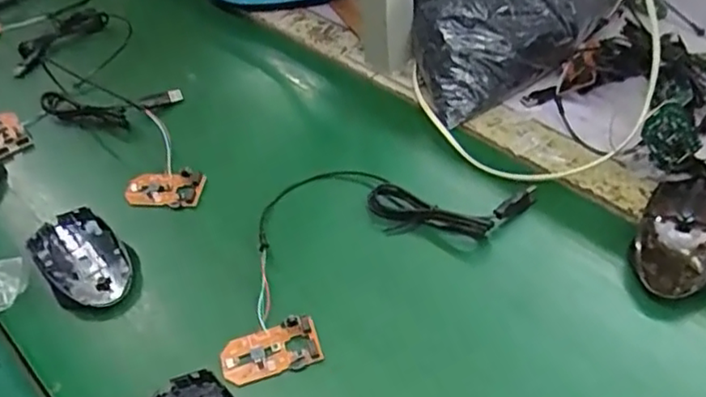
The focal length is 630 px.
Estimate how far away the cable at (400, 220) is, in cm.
51.9
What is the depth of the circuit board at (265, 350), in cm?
44.5
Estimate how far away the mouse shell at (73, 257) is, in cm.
52.2
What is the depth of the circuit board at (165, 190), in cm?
56.6
